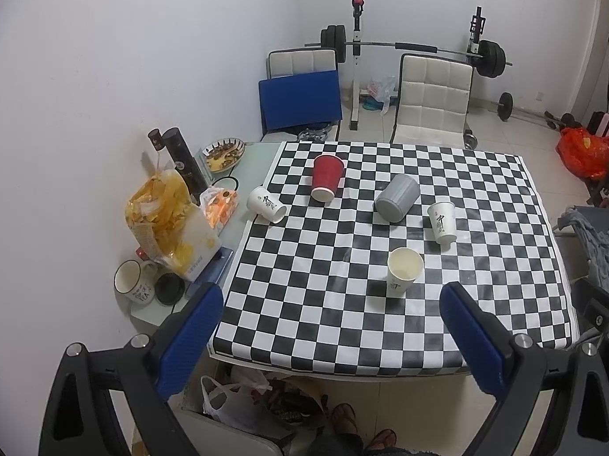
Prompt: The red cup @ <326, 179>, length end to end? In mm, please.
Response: 134 millimeters

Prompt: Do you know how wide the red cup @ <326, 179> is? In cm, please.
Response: 7.6 centimeters

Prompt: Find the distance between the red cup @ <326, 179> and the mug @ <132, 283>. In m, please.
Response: 0.582 meters

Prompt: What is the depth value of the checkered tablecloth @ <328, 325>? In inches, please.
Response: 20.7 inches

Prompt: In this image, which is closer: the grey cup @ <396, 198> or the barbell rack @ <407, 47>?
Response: the grey cup

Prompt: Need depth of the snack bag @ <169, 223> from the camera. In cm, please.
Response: 48.8 centimeters

